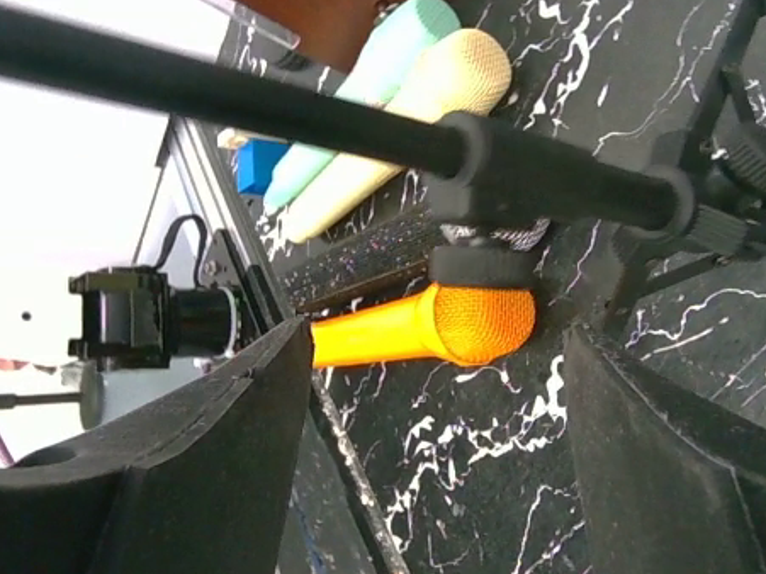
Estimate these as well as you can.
Input: How far does the arm still need to advance before the fingertips are even with the microphone @ (459, 325)? I need it in centimetres. Leave out the unit.
Output: 9.3
Input: If I wanted my jaws lined up with the microphone @ (459, 325), how far would I slide sideways? I need it in centimetres. Leave out the unit. Use signs: + is right.
Output: 0.9
